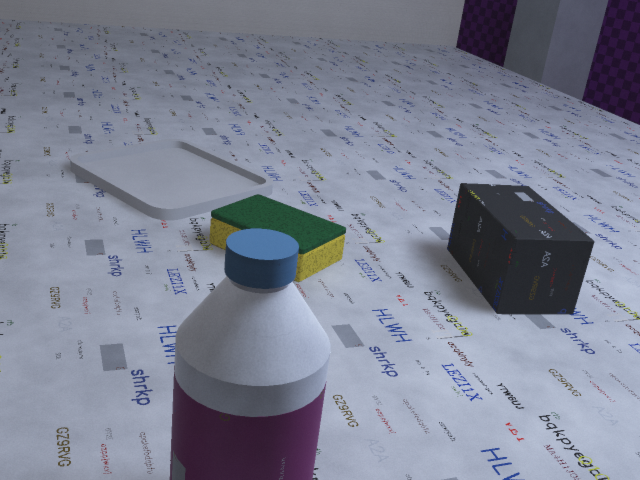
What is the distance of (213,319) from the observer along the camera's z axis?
0.303 meters

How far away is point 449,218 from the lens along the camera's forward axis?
2.543 ft

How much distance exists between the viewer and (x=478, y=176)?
0.915 m

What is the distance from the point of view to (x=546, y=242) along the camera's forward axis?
0.574 metres

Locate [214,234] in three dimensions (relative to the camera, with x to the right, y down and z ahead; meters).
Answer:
(-0.092, -0.005, 0.644)

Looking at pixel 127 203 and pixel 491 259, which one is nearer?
pixel 491 259

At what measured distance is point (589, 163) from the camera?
1025 mm

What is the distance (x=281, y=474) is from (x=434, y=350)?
23.9 cm

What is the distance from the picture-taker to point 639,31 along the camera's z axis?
2.657 meters

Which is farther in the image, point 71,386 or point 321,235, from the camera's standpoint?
point 321,235

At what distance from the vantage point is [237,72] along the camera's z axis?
1.293 meters

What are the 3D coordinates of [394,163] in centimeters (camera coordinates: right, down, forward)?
(9.3, -9.5, 92.4)

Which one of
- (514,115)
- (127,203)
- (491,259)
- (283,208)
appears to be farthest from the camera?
(514,115)

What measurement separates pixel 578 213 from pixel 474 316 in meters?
0.312

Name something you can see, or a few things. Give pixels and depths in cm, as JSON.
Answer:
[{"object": "tray", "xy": [170, 177], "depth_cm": 78.2}, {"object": "bottle", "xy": [250, 371], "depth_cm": 29.4}]

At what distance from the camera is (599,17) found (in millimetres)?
2538

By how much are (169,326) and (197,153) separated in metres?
0.371

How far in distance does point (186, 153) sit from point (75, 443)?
0.501 m
